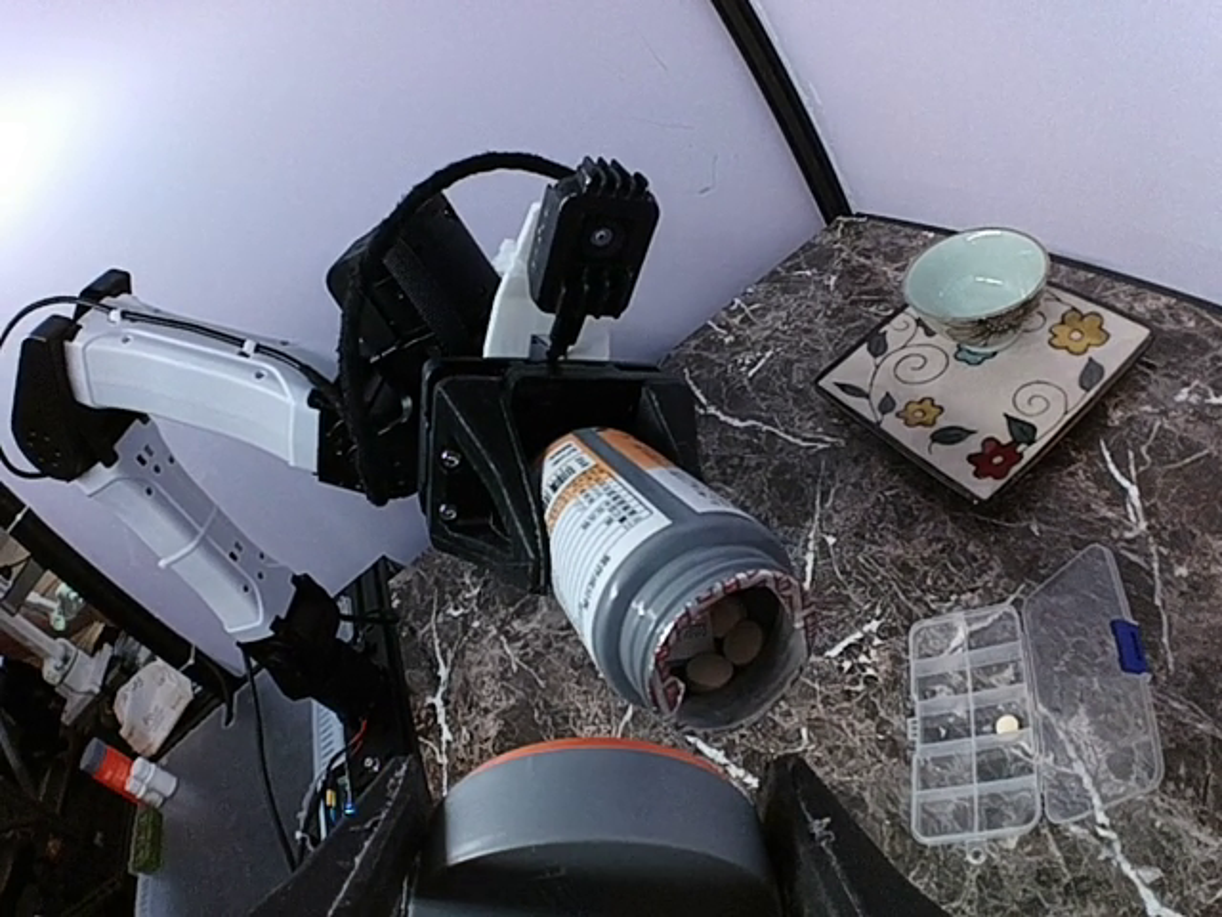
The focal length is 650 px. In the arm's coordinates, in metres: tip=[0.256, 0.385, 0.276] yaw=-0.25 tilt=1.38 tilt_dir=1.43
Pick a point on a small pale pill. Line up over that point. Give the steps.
Small pale pill: at (745, 640)
Spot straight below the gripper: (595, 792)
Error right in the picture ≈ 0.018 m
Error up in the picture ≈ 0.046 m
Picture right, in the arm's axes = (cos(yaw), sin(yaw)) = (cos(-0.25), sin(-0.25)) = (0.969, -0.247)
Picture up, in the arm's axes = (-sin(yaw), cos(yaw)) = (0.247, 0.969)
Move = error right × picture right + error up × picture up = 0.018 × (0.969, -0.247) + 0.046 × (0.247, 0.969) = (0.029, 0.040) m
Goal = tip + move = (0.256, 0.385) + (0.029, 0.040) = (0.285, 0.425) m
Length of the move = √(0.029² + 0.040²) = 0.049 m
Lined up already (within 0.02 m)? 0.049 ≥ 0.02, so no
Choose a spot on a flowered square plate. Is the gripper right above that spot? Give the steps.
Flowered square plate: at (974, 415)
Spot straight below the gripper: (595, 792)
Error right in the picture ≈ 0.167 m
Error up in the picture ≈ 0.305 m
Picture right, in the arm's axes = (cos(yaw), sin(yaw)) = (cos(-0.25), sin(-0.25)) = (0.969, -0.247)
Picture up, in the arm's axes = (-sin(yaw), cos(yaw)) = (0.247, 0.969)
Move = error right × picture right + error up × picture up = 0.167 × (0.969, -0.247) + 0.305 × (0.247, 0.969) = (0.237, 0.254) m
Goal = tip + move = (0.256, 0.385) + (0.237, 0.254) = (0.493, 0.639) m
Length of the move = √(0.237² + 0.254²) = 0.347 m
Lined up (within 0.02 m)? 0.347 ≥ 0.02, so no
